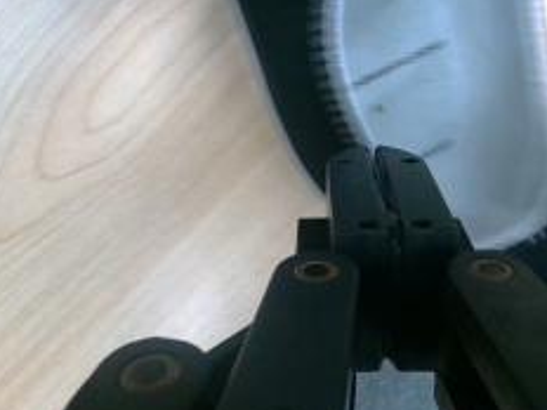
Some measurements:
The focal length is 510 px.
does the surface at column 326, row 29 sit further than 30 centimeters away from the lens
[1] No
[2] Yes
1
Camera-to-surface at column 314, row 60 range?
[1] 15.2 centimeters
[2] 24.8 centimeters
1
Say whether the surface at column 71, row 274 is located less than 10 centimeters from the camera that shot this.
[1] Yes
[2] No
2
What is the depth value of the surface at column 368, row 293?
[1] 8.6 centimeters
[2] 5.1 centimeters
1
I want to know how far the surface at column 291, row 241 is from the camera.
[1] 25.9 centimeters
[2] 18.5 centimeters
2
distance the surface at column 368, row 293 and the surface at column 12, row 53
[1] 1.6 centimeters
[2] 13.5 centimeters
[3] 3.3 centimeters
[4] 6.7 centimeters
2
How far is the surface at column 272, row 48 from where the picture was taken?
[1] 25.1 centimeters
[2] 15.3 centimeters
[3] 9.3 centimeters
2
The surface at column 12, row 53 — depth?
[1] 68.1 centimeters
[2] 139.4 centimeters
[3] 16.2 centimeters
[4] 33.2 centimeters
3
